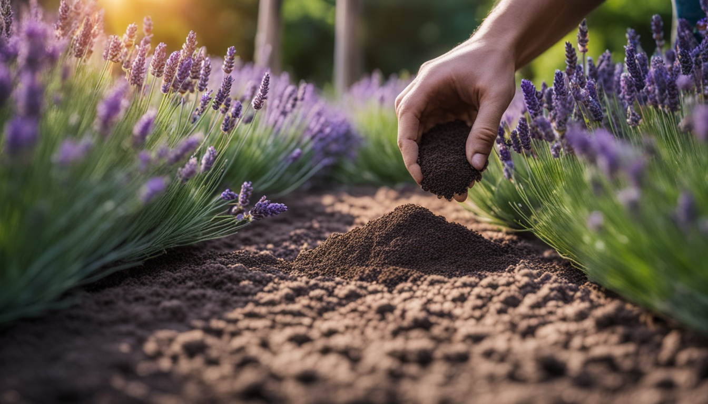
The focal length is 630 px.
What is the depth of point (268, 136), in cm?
93.1
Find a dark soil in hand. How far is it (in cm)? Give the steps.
Pixel: (446, 160)
Edge pixels: (444, 124), (448, 199)
Size in pixels = √((448 - 444)² + (199 - 124)²) = 75 px
Real size ≈ 8.4 cm
Distance from the camera = focal length × real size / size in pixels = 630 × 8.4 / 75 = 70.6 cm
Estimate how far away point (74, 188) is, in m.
0.48
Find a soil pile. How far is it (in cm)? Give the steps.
Pixel: (404, 250)
Edge pixels: (296, 259), (506, 248)
Size in pixels = √((506 - 296)² + (259 - 248)²) = 210 px
Real size ≈ 21.8 cm
Distance from the camera = focal length × real size / size in pixels = 630 × 21.8 / 210 = 65.4 cm
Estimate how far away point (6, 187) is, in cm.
46.0
